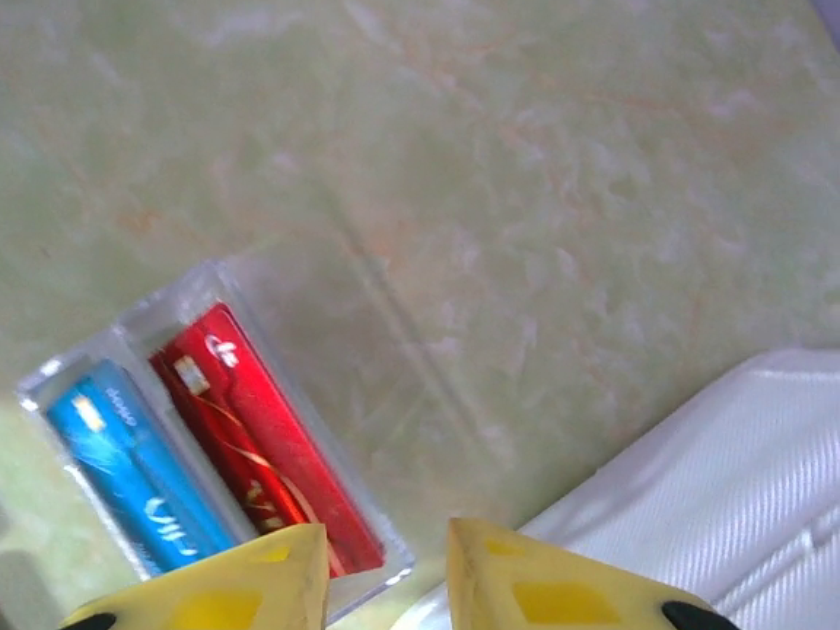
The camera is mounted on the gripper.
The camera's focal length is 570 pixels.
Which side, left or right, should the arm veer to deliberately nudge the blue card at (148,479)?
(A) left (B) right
A

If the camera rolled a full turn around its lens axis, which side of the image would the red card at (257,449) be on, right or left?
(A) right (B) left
B

